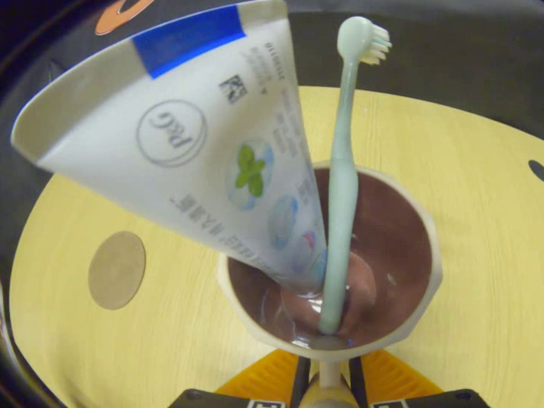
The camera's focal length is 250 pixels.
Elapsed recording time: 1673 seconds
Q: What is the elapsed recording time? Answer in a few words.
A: 1673 seconds
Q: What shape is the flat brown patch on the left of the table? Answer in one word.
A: Round
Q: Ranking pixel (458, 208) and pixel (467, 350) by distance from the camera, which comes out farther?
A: Pixel (458, 208), I'd say.
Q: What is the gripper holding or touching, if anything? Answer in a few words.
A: The cup's handle
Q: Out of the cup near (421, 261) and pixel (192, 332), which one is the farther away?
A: Farther: pixel (192, 332)
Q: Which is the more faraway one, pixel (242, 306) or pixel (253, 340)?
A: The more distant is pixel (253, 340).
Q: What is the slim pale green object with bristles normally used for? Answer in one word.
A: Brushing
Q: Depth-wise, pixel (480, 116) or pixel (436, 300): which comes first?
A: It's pixel (436, 300).
